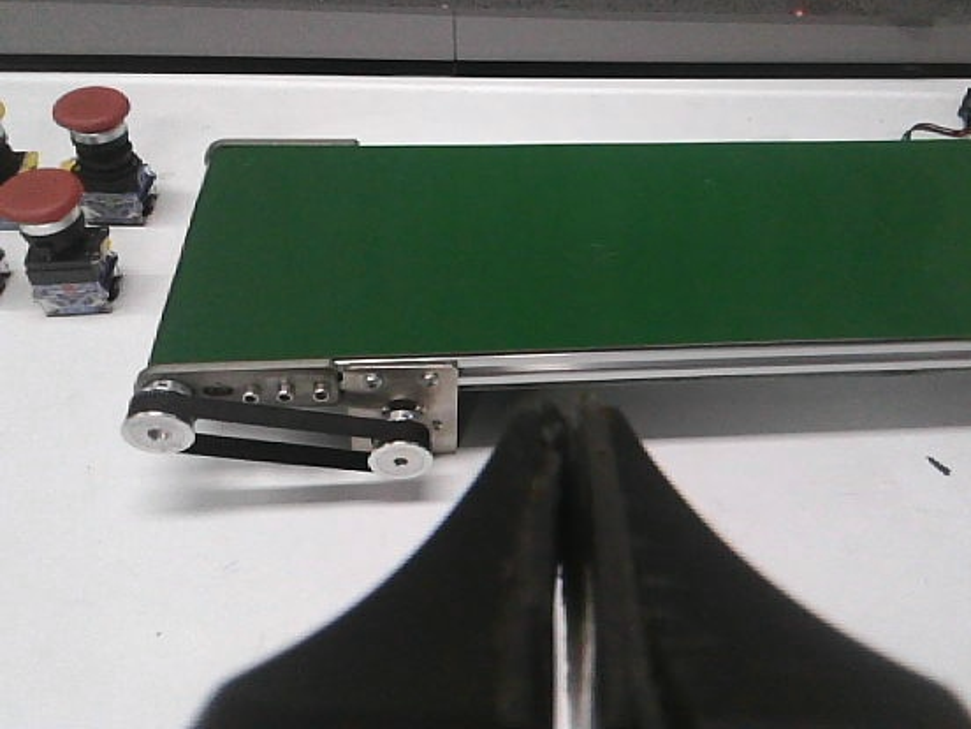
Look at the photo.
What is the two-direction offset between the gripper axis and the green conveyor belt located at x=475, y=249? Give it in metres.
Left by 0.039 m; down by 0.068 m.
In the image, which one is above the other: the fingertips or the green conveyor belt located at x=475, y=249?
The green conveyor belt located at x=475, y=249.
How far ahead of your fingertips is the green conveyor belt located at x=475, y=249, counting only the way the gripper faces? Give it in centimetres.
30.6 cm.
